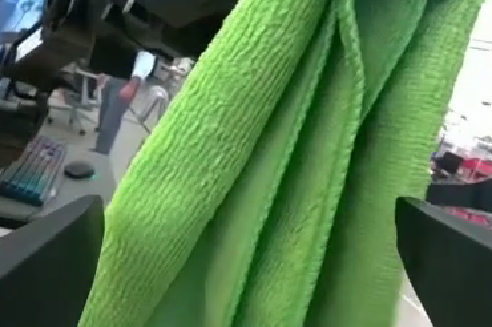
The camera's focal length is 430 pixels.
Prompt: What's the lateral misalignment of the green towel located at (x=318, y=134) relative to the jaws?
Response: About 2.0 cm right, I think.

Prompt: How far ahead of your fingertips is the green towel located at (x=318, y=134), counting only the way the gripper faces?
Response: Something like 1.6 cm.

